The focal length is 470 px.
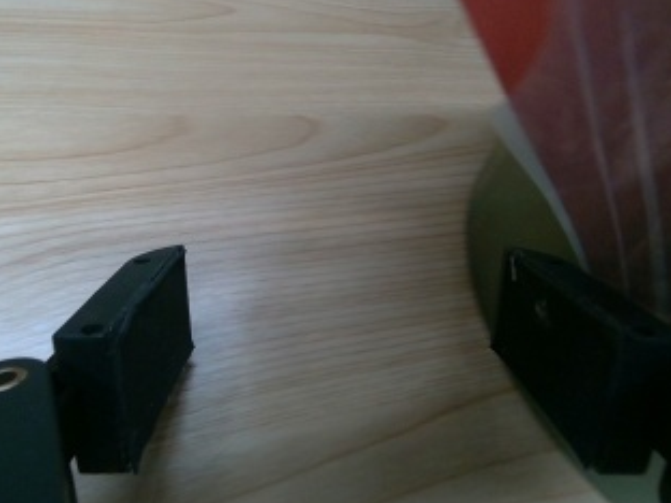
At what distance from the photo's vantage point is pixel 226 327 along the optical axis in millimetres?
110

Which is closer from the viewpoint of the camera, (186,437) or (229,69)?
(186,437)

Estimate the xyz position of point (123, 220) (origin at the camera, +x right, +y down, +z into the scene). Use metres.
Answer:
(-0.055, -0.008, 0.117)

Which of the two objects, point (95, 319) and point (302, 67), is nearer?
point (95, 319)

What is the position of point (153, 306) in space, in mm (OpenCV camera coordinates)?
(-30, 9, 74)

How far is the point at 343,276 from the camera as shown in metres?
0.127

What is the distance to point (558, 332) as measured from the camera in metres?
0.081

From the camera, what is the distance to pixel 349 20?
19.3 cm

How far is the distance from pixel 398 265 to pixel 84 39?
12.5 cm

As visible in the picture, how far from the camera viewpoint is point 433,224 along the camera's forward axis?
0.146 m

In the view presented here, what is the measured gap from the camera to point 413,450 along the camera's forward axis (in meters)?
0.108

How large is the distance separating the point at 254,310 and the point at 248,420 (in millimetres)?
26

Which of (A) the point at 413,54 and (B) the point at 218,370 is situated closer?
(B) the point at 218,370

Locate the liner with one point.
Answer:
(512, 26)

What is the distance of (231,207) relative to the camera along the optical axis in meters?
0.128

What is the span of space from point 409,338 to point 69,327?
0.084 m

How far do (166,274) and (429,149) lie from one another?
11.0cm

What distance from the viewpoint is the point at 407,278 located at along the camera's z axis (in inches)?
5.22
